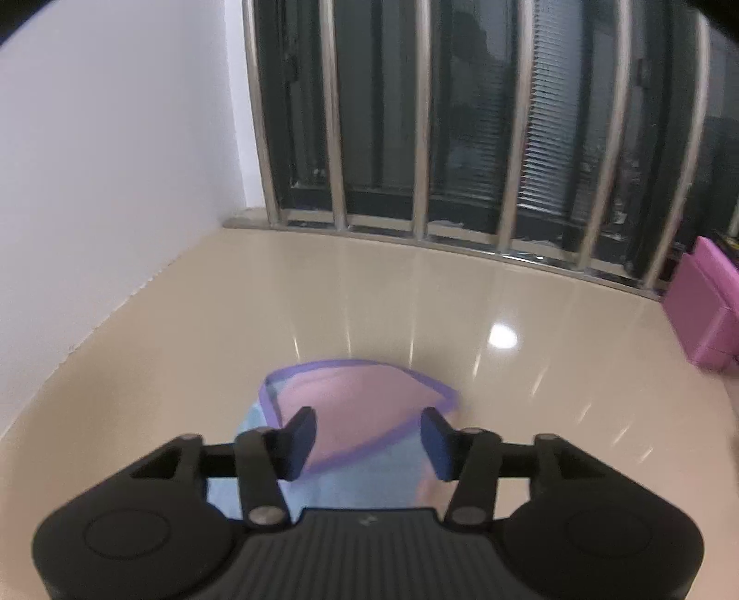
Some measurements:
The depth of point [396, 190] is 513 mm.
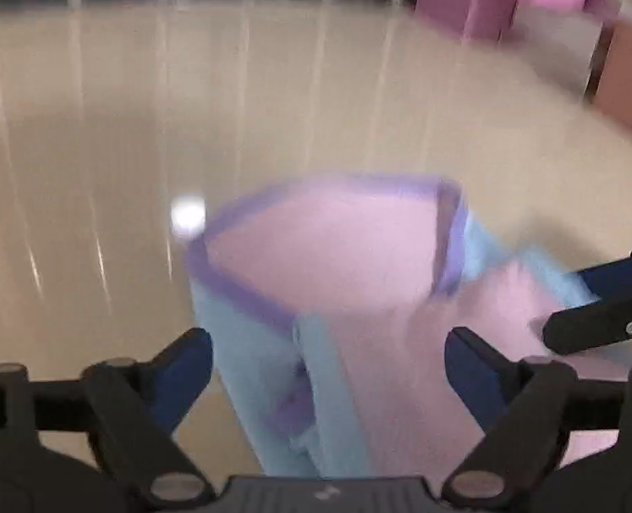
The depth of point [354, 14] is 755 mm.
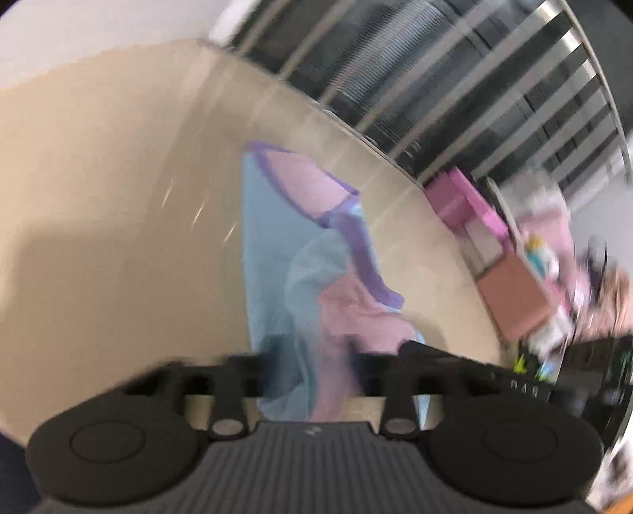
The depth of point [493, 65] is 587 mm.
